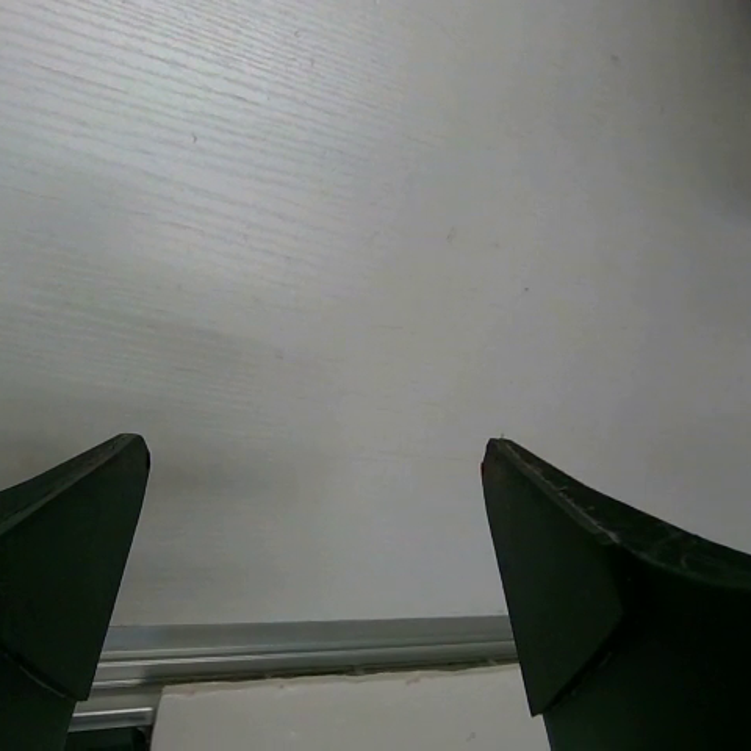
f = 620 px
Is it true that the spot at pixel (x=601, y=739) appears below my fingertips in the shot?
Yes.

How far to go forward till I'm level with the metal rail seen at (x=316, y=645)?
0.014 m.

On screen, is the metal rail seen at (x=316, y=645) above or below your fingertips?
Below.

